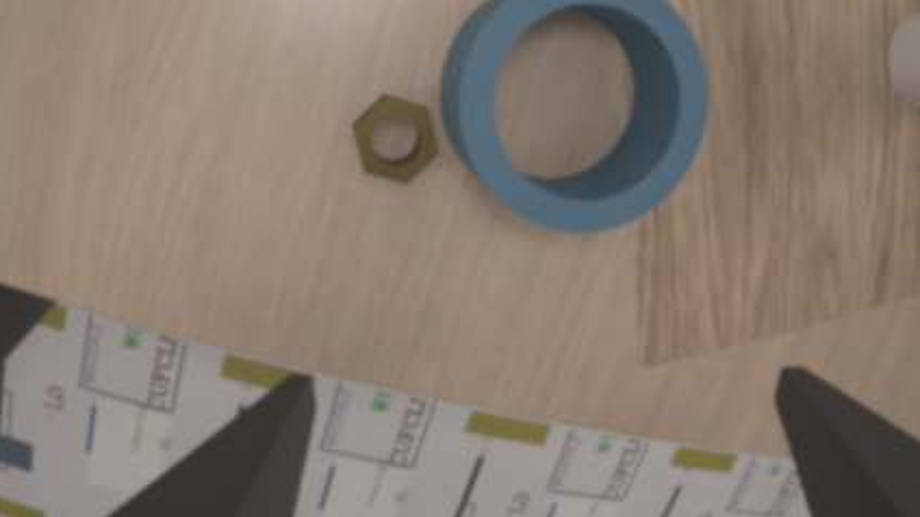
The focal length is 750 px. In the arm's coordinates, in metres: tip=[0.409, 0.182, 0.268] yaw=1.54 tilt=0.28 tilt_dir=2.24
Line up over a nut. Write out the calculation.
Nut: at (406, 161)
Where the gripper would land: (415, 179)
Error right in the image ≈ -0.005 m
Error up in the image ≈ 0.010 m
Image right, in the arm's axes = (cos(yaw), sin(yaw)) = (cos(1.54), sin(1.54)) = (0.031, 1.000)
Image up, in the arm's axes = (-sin(yaw), cos(yaw)) = (-1.000, 0.031)
Move = error right × image right + error up × image up = -0.005 × (0.031, 1.000) + 0.010 × (-1.000, 0.031) = (-0.010, -0.005) m
Goal = tip + move = (0.409, 0.182) + (-0.010, -0.005) = (0.399, 0.177) m
Distance to move = √((-0.010)² + (-0.005)²) = 0.011 m
Lined up before moving (within 0.02 m)? 0.011 < 0.02, so yes
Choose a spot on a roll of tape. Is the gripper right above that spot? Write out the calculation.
Roll of tape: at (649, 124)
Where the gripper would land: (415, 179)
Error right in the image ≈ 0.097 m
Error up in the image ≈ 0.023 m
Image right, in the arm's axes = (cos(yaw), sin(yaw)) = (cos(1.54), sin(1.54)) = (0.031, 1.000)
Image up, in the arm's axes = (-sin(yaw), cos(yaw)) = (-1.000, 0.031)
Move = error right × image right + error up × image up = 0.097 × (0.031, 1.000) + 0.023 × (-1.000, 0.031) = (-0.020, 0.098) m
Goal = tip + move = (0.409, 0.182) + (-0.020, 0.098) = (0.389, 0.280) m
Distance to move = √((-0.020)² + 0.098²) = 0.100 m
Lined up (within 0.02 m)? 0.100 ≥ 0.02, so no
